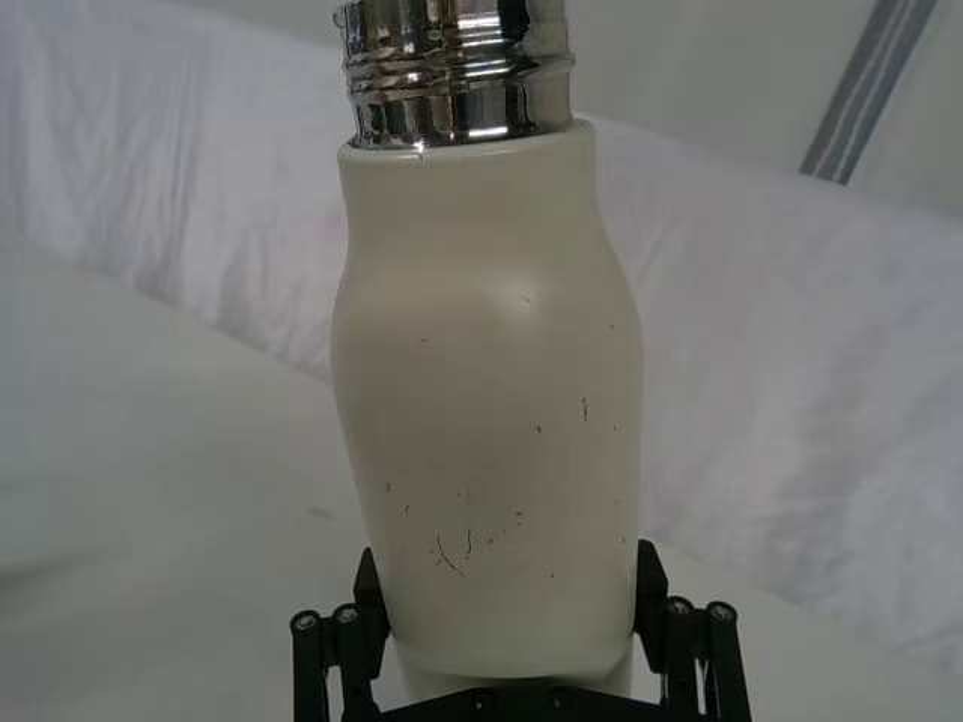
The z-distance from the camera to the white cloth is 492 millimeters.
